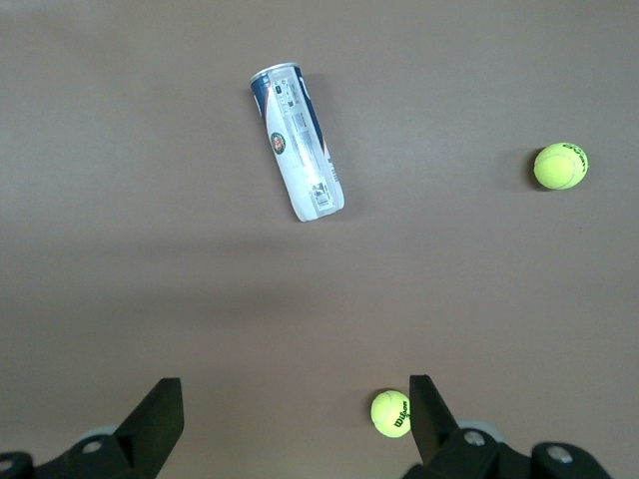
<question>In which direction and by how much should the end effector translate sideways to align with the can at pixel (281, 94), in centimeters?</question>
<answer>4.0 cm to the left</answer>
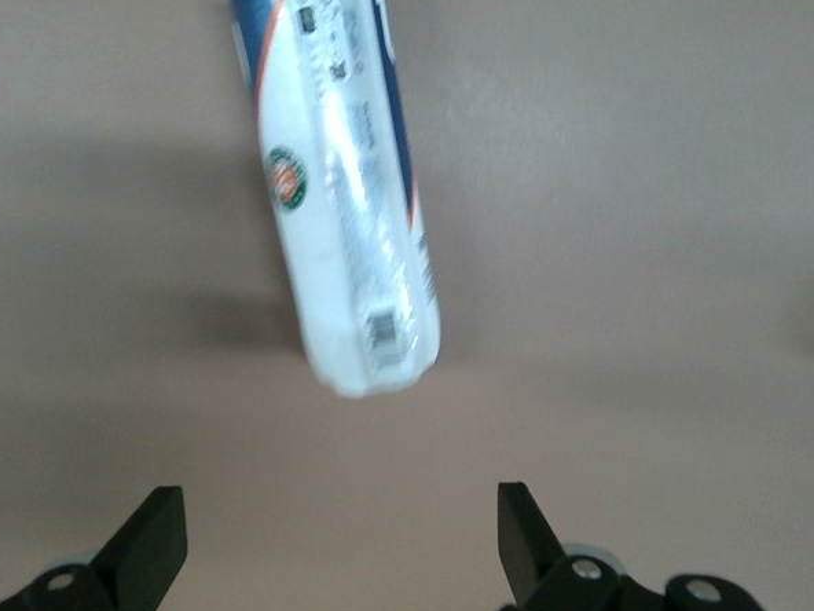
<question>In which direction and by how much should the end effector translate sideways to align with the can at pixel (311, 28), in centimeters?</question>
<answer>1.7 cm to the left</answer>
